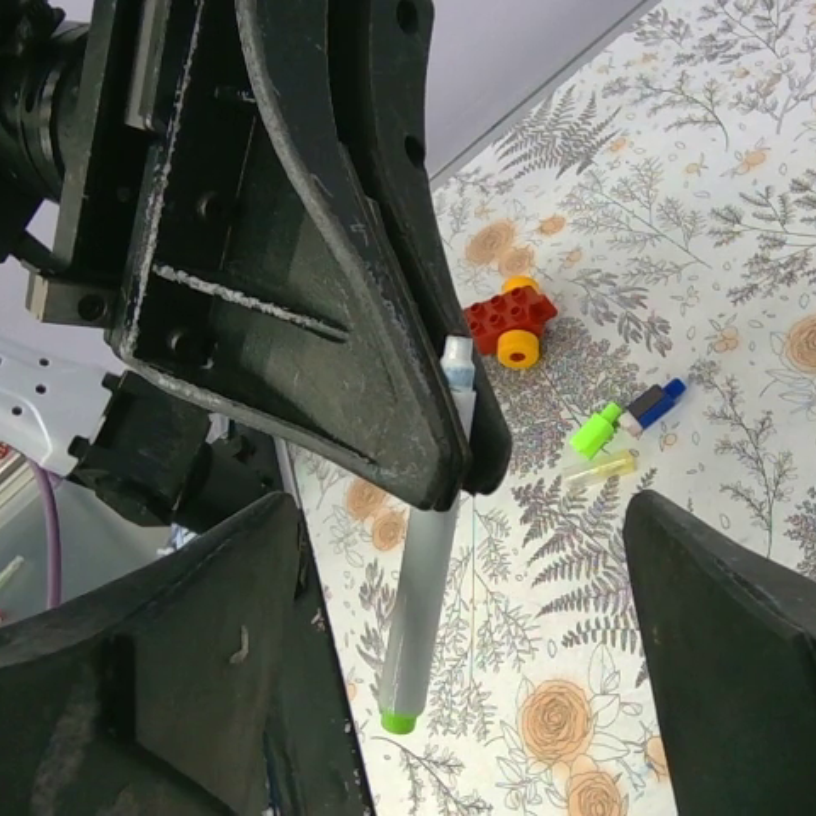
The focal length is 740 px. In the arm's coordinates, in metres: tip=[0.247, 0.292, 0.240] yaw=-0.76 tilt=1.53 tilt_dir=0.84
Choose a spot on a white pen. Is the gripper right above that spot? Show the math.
White pen: at (424, 595)
Going straight down, the gripper lands at: (460, 506)
Offset right in the picture ≈ -0.009 m
Offset up in the picture ≈ -0.017 m
Picture right, in the arm's axes = (cos(yaw), sin(yaw)) = (cos(-0.76), sin(-0.76)) = (0.725, -0.689)
Picture up, in the arm's axes = (-sin(yaw), cos(yaw)) = (0.689, 0.725)
Move = offset right · picture right + offset up · picture up = -0.009 · (0.725, -0.689) + (-0.017) · (0.689, 0.725) = (-0.018, -0.006) m
Target = tip + move = (0.247, 0.292) + (-0.018, -0.006) = (0.229, 0.286) m
Length of the move = √((-0.018)² + (-0.006)²) = 0.019 m
Lined up (within 0.02 m)? 0.019 < 0.02, so yes
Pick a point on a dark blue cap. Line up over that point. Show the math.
Dark blue cap: at (657, 403)
Going straight down, the gripper lands at: (460, 506)
Offset right in the picture ≈ -0.014 m, ignoring height (the point only appears right of the landing spot because of the viewpoint)
Offset up in the picture ≈ 0.177 m
Picture right, in the arm's axes = (cos(yaw), sin(yaw)) = (cos(-0.76), sin(-0.76)) = (0.725, -0.689)
Picture up, in the arm's axes = (-sin(yaw), cos(yaw)) = (0.689, 0.725)
Move = offset right · picture right + offset up · picture up = -0.014 · (0.725, -0.689) + 0.177 · (0.689, 0.725) = (0.112, 0.138) m
Target = tip + move = (0.247, 0.292) + (0.112, 0.138) = (0.359, 0.430) m
Length of the move = √(0.112² + 0.138²) = 0.178 m
Lined up already (within 0.02 m)? 0.178 ≥ 0.02, so no
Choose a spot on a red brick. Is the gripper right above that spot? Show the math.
Red brick: at (512, 315)
Going straight down, the gripper lands at: (460, 506)
Offset right in the picture ≈ -0.089 m, ignoring height (the point only appears right of the landing spot because of the viewpoint)
Offset up in the picture ≈ 0.267 m
Picture right, in the arm's axes = (cos(yaw), sin(yaw)) = (cos(-0.76), sin(-0.76)) = (0.725, -0.689)
Picture up, in the arm's axes = (-sin(yaw), cos(yaw)) = (0.689, 0.725)
Move = offset right · picture right + offset up · picture up = -0.089 · (0.725, -0.689) + 0.267 · (0.689, 0.725) = (0.119, 0.255) m
Target = tip + move = (0.247, 0.292) + (0.119, 0.255) = (0.366, 0.547) m
Length of the move = √(0.119² + 0.255²) = 0.281 m
Lined up (within 0.02 m)? 0.281 ≥ 0.02, so no
